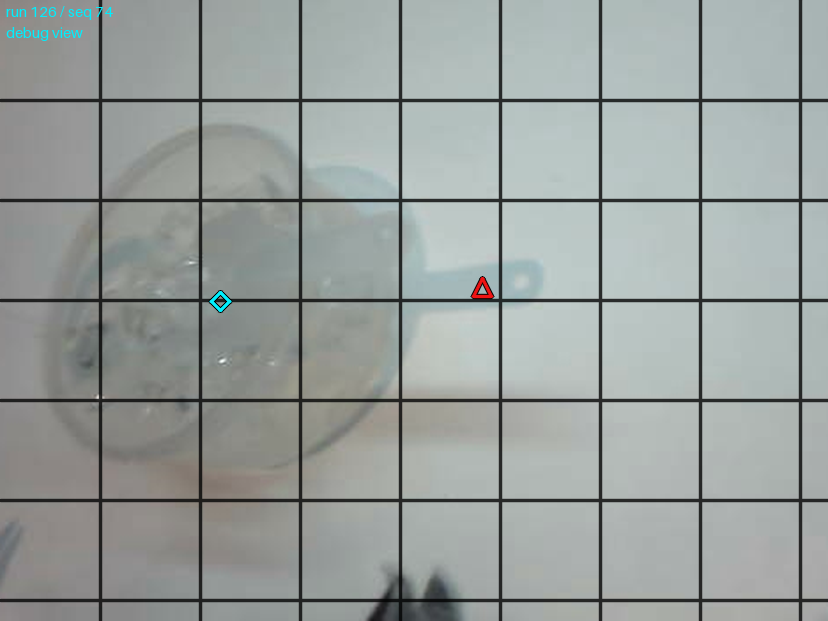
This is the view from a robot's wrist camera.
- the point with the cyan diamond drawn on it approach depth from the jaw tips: 227 mm.
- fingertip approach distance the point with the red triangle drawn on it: 248 mm.
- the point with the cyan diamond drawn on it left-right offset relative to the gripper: 115 mm left.
